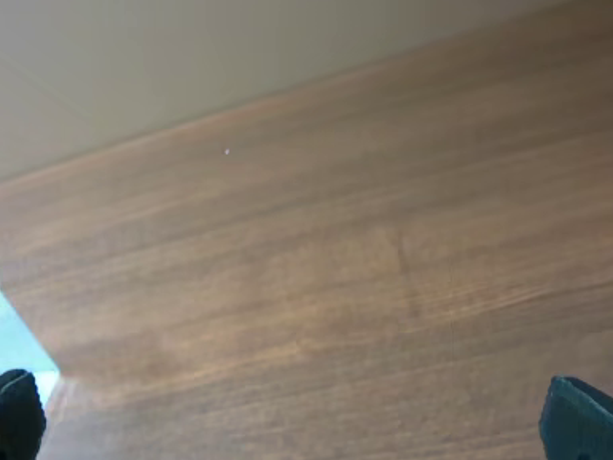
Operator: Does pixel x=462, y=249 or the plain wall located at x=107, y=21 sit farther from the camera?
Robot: The plain wall located at x=107, y=21.
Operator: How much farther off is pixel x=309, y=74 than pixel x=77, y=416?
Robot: 28.6 centimeters.
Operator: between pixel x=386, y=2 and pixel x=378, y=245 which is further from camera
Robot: Pixel x=386, y=2.
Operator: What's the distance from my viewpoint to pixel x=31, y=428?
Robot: 9.1 centimeters.
